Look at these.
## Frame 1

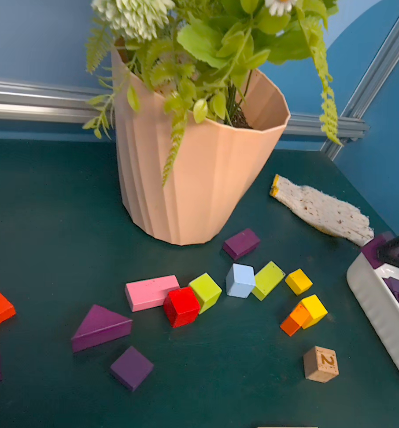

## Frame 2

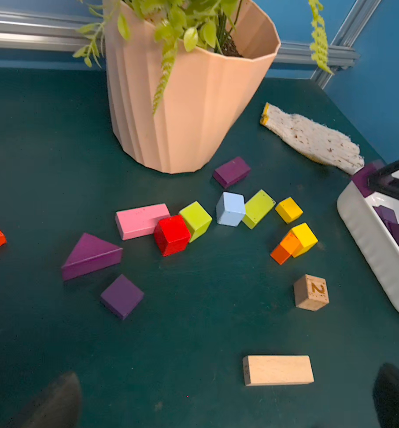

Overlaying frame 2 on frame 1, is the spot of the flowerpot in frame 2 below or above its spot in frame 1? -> Above
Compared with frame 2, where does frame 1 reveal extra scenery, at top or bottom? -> Top
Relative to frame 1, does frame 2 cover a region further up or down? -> Down
